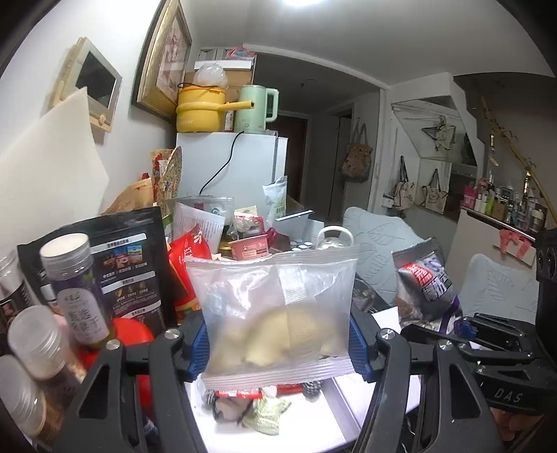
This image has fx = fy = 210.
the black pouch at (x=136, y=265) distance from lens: 0.244 metres
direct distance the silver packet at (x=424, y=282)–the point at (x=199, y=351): 0.129 metres
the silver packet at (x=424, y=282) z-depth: 0.108 metres
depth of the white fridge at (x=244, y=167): 0.918 metres
